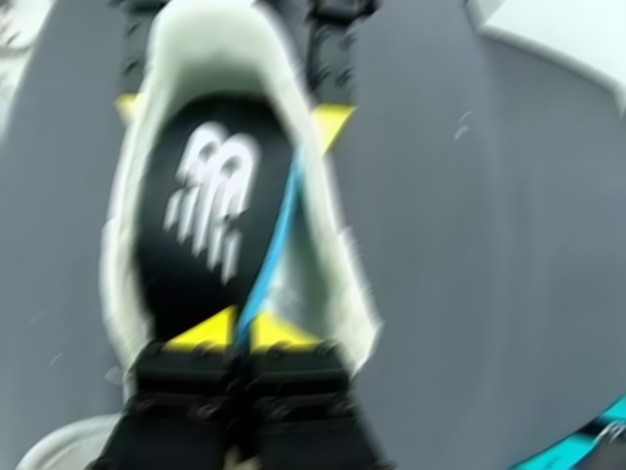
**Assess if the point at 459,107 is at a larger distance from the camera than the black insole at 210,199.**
yes

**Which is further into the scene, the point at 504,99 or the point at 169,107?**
the point at 504,99

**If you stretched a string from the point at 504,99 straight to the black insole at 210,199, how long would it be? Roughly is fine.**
about 26 cm

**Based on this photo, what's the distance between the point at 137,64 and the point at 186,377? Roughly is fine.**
about 15 cm

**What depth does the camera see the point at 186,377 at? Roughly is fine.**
about 8 cm

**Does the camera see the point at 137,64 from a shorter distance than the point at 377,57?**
yes

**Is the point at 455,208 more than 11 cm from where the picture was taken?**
yes

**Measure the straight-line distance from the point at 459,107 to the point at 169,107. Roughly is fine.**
about 21 cm

